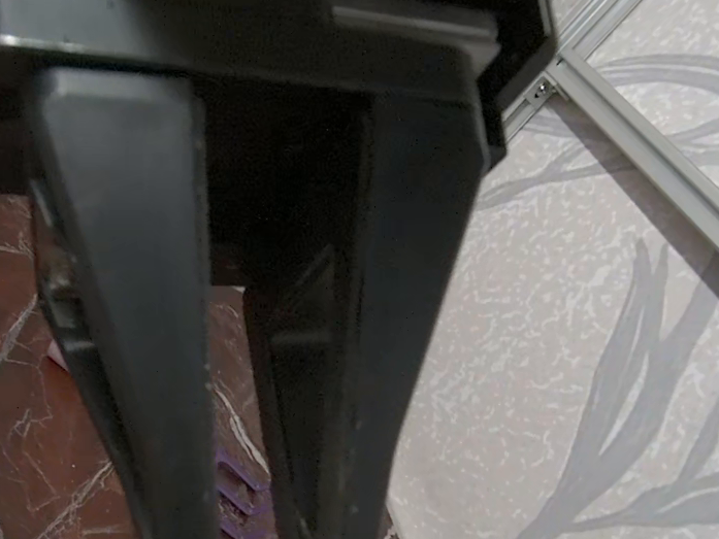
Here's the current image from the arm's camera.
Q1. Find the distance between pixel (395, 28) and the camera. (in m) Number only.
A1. 0.119

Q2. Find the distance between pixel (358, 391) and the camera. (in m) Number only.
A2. 0.101

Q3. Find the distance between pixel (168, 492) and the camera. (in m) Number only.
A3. 0.088

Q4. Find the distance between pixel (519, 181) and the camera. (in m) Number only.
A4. 0.820

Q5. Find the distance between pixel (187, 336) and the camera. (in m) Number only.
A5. 0.090

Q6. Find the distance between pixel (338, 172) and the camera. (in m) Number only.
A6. 0.113

